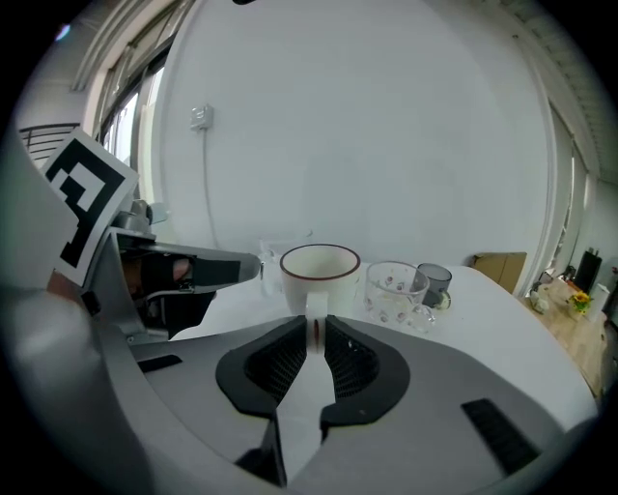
How far off is the small dark cup @ (435, 282) from whoever took this picture? In inches, please. Return JSON.
Answer: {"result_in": 6.4}
how far away is point (182, 284) from the camera in this shot
In inches, please. Return JSON.
Answer: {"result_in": 3.2}
Please give distance of the small dark cup @ (435, 282) from point (320, 218). In inches, please. Return JSON.
Answer: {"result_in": 13.8}
Which of point (196, 233) and point (369, 301) is at the greater distance from the camera? Return JSON.
Answer: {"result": "point (196, 233)"}
From the camera, how far is point (353, 197)? In inches, please. Return JSON.
Answer: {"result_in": 16.4}
